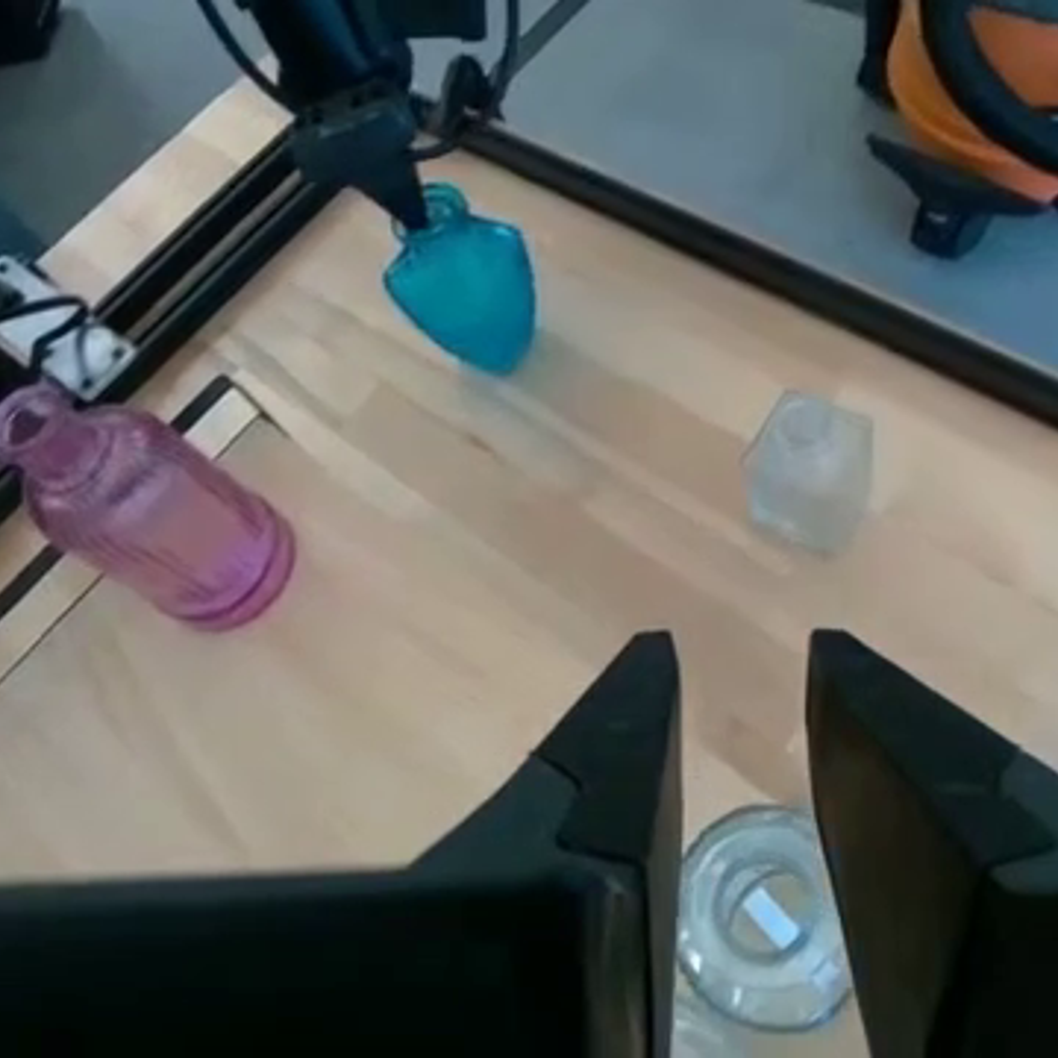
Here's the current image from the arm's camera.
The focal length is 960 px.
Input: To make the blue vase near (459,277) as far from the camera as the pink vase near (133,501), which way would the blue vase near (459,277) need to move, away from the camera or toward the camera?
Output: toward the camera
Input: If you cut the picture in two and binned the half without the pink vase near (133,501), which half, right or left, did you bin?
Output: right
Input: Reading this image like a line of English text, which would you reach first, the pink vase near (133,501) or the blue vase near (459,277)?
Output: the pink vase
